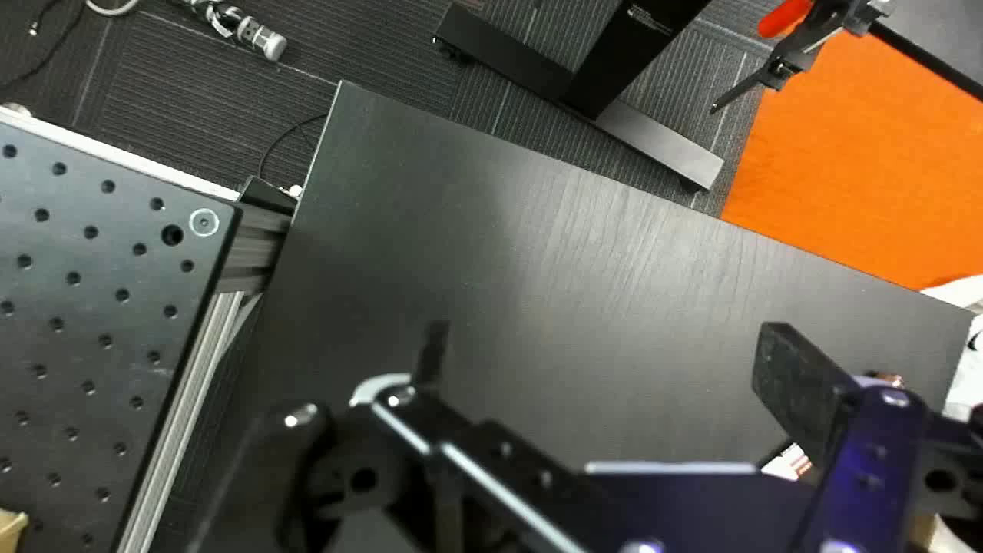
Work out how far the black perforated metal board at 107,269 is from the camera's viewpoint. 30.4 centimeters
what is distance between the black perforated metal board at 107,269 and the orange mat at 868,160 142.3 centimeters
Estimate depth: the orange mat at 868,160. 124.9 centimeters
